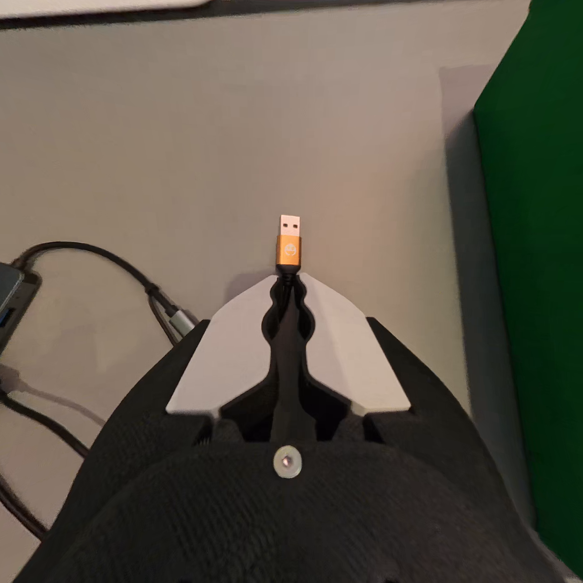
the spot at pixel <565, 162> depth from viewpoint = 107 mm
measured distance the spot at pixel <197, 422> to the spot at pixel <533, 210> = 175 mm
the spot at pixel <180, 107> range from camera = 187 mm
farther from lens, the spot at pixel <533, 210> or the spot at pixel <197, 422> = The spot at pixel <533, 210>
shallower of the spot at pixel <70, 224> and the spot at pixel <29, 491> = The spot at pixel <29, 491>
